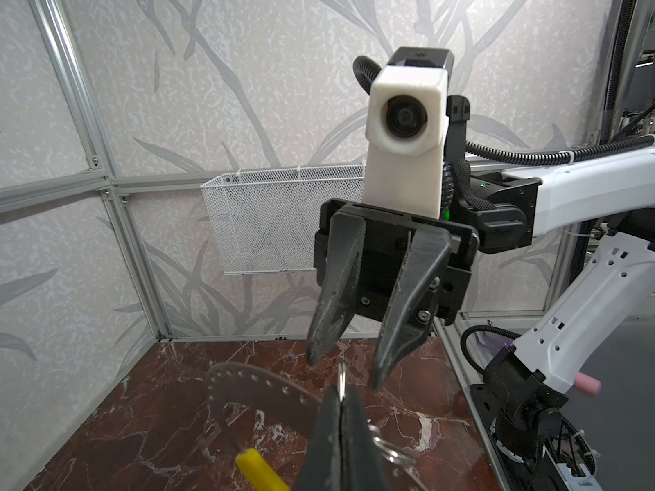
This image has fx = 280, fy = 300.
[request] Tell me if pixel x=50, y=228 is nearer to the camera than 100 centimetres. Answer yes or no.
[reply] yes
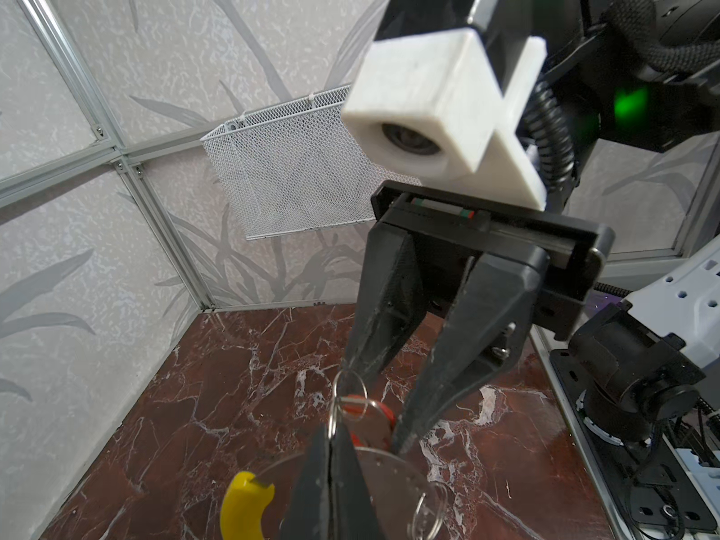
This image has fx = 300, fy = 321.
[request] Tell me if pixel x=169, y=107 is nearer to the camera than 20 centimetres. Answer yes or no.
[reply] no
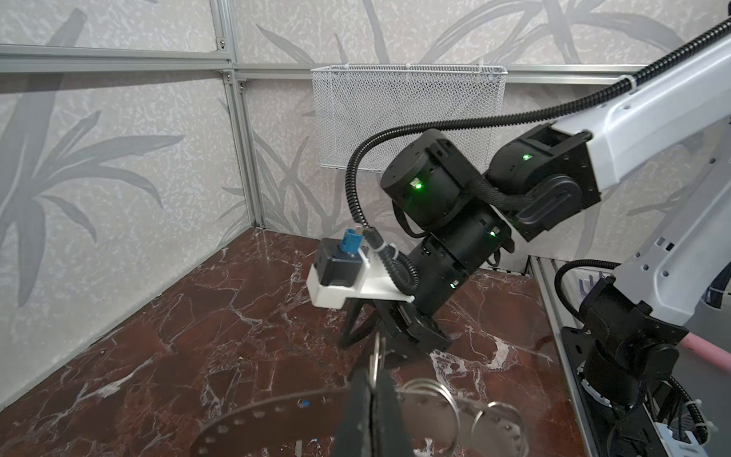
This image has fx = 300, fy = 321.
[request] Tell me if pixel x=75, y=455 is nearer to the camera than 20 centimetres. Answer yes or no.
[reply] no
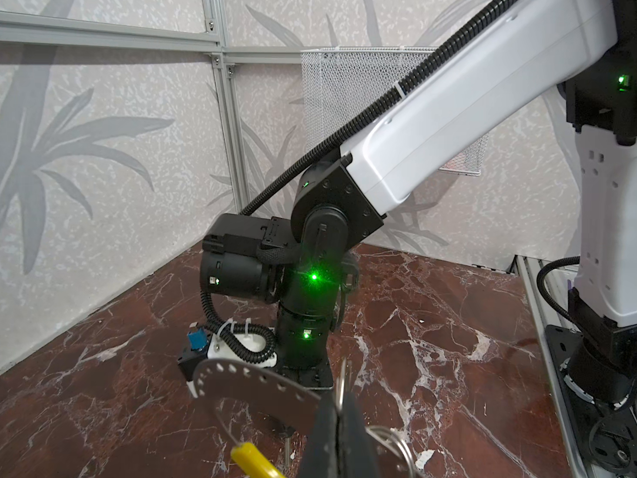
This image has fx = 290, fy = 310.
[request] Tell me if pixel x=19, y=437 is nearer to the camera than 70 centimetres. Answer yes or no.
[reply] yes
